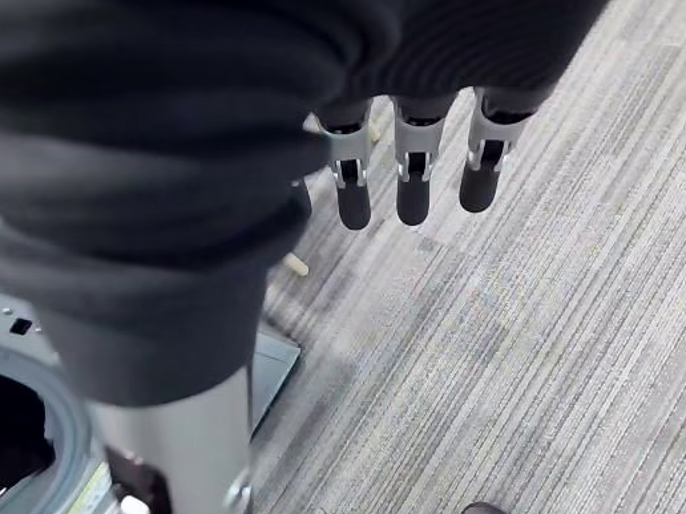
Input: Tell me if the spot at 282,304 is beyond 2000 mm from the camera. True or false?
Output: false
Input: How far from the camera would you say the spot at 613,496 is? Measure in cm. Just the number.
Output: 45.1
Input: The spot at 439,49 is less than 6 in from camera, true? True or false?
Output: true
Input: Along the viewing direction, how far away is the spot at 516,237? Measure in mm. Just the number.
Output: 636
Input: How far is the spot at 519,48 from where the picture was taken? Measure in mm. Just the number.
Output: 79
